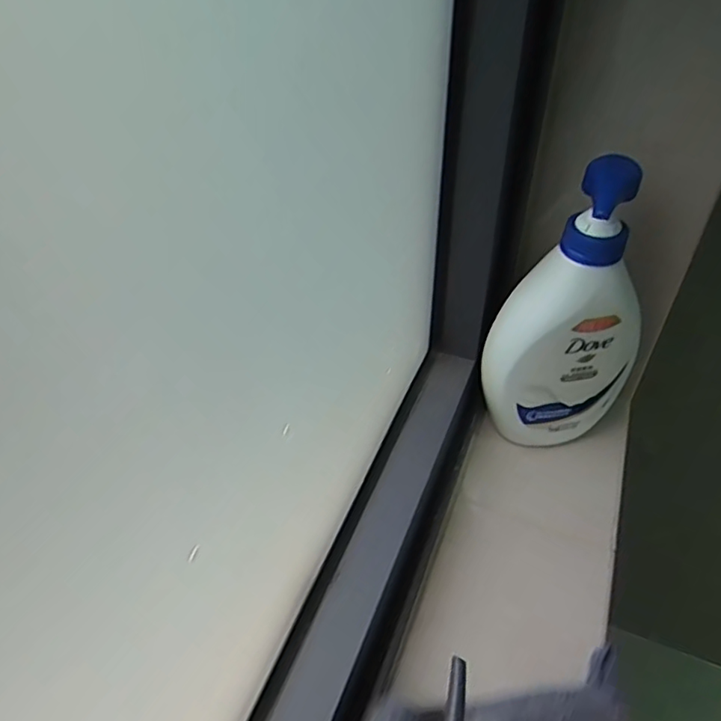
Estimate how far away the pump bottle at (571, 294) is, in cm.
37.4
